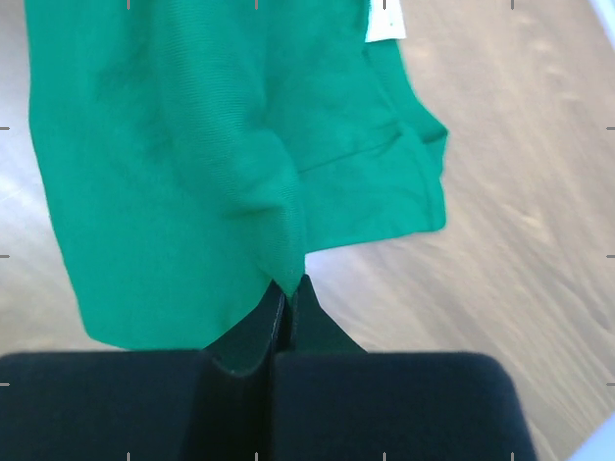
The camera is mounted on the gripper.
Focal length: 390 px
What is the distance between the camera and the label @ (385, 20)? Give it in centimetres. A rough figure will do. ~25 cm.
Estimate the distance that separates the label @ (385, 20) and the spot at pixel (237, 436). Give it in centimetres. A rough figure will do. ~26 cm.
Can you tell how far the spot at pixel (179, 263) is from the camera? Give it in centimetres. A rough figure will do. ~23 cm.
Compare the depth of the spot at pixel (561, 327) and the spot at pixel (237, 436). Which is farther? The spot at pixel (561, 327).
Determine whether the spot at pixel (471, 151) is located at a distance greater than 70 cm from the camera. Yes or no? No.
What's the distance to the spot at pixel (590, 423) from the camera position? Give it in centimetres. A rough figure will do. ~34 cm.
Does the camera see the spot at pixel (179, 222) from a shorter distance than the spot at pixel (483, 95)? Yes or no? Yes.
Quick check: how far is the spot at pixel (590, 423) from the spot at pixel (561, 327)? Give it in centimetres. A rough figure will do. ~10 cm.
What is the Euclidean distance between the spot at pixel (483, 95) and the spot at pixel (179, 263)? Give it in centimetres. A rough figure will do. ~24 cm.
